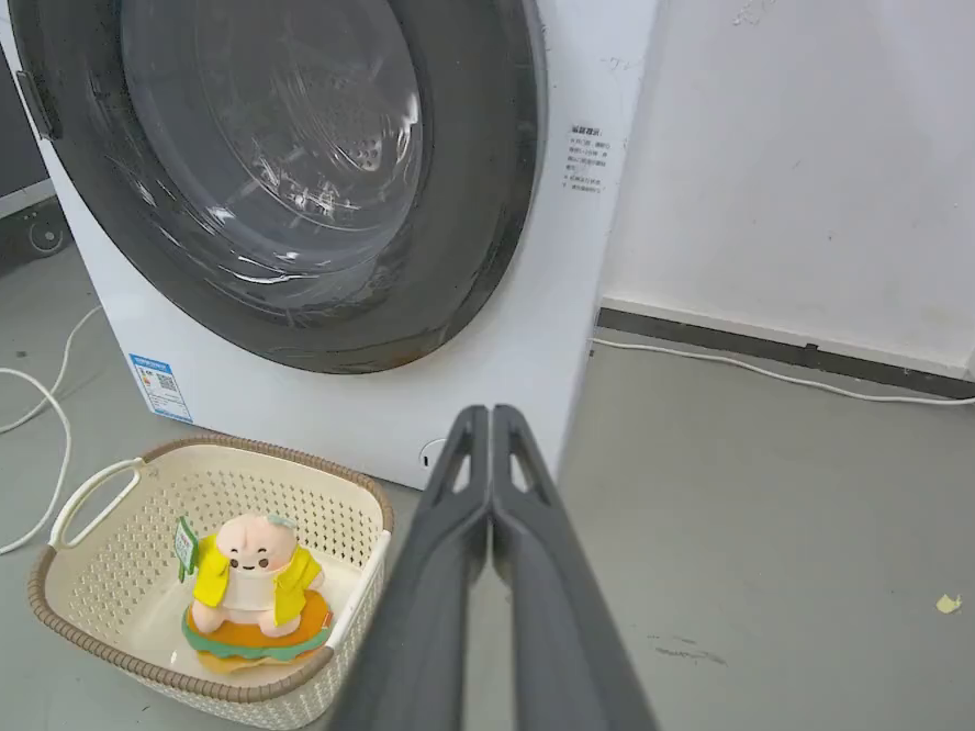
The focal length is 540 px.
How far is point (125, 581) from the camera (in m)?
0.560
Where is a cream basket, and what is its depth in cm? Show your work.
Position in the image: (107, 594)
Endpoints: (160, 691), (264, 445)
Span in pixels = √((264 - 160)² + (691 - 445)²) = 267 px
Actual span ≈ 25.7 cm
Distance from the camera = focal length · actual span / span in pixels = 540 · 25.7 / 267 = 52.0 cm
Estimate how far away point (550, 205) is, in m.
0.430
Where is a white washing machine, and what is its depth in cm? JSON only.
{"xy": [335, 160], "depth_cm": 50.8}
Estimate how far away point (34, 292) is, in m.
1.118
